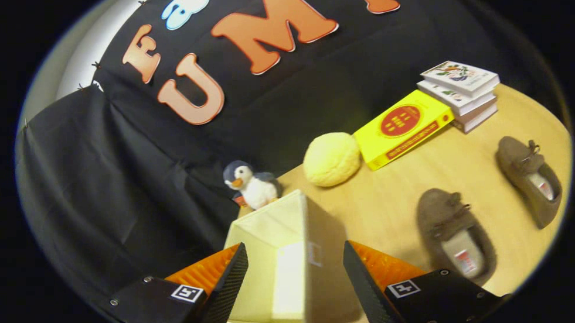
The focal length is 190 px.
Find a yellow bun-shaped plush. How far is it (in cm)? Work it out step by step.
Pixel: (331, 157)
Edges: (303, 166), (359, 152)
Apparent size = sqrt((359 - 303)^2 + (166 - 152)^2) = 58 px
Actual size ≈ 15.2 cm
Distance = focal length * actual size / apparent size = 190 * 15.2 / 58 = 49.8 cm
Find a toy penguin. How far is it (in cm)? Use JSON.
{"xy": [258, 185], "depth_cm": 60.6}
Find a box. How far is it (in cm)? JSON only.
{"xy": [419, 114], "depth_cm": 40.5}
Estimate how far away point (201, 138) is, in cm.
83.3
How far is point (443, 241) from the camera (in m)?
0.220
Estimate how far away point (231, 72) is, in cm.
61.2
